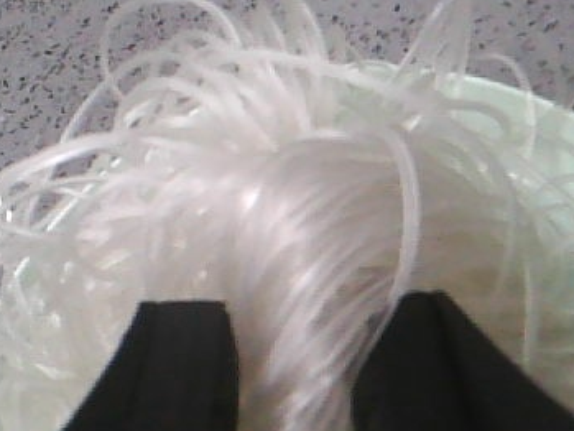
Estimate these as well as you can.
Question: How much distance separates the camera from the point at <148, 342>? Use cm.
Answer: 9.5 cm

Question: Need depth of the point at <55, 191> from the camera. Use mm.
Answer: 205 mm

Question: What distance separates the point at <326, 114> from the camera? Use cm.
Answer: 14.1 cm

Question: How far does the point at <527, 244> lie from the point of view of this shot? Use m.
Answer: 0.155 m

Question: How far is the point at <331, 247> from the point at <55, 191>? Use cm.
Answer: 10.9 cm

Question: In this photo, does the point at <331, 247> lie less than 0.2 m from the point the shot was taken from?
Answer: yes

